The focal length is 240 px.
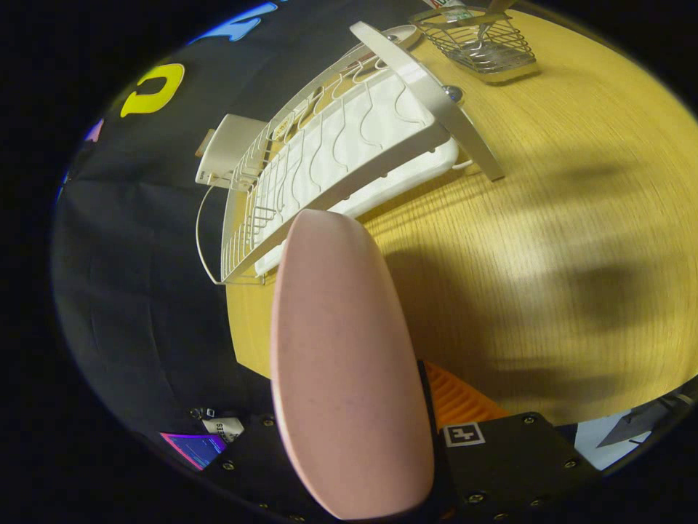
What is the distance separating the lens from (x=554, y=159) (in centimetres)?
9.7

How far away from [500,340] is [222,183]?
0.610 m

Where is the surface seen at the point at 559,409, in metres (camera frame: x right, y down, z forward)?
(0.121, 0.106, 0.073)

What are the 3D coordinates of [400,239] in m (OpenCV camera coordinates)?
(0.042, -0.022, 0.190)

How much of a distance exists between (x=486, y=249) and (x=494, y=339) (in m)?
0.067

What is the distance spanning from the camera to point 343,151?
0.908 ft

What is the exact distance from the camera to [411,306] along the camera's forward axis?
6.80 inches

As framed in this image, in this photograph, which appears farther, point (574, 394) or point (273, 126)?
point (273, 126)

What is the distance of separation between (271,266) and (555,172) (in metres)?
0.353

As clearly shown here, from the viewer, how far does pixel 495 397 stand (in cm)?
11.0

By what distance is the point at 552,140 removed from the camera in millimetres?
97

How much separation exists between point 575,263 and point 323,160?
0.321 metres

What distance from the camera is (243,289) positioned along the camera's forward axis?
51.2 centimetres

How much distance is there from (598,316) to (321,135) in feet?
1.297

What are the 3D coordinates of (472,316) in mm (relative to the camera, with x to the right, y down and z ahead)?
(79, 40, 135)

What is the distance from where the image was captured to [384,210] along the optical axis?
20.8cm

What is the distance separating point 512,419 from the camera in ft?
0.169

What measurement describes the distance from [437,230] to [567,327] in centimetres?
11.8

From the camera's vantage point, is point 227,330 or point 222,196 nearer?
point 227,330

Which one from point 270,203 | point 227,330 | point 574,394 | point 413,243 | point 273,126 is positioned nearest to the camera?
point 574,394

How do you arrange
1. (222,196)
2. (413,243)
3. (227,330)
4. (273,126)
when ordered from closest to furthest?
(413,243) < (273,126) < (227,330) < (222,196)

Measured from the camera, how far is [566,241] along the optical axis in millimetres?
93
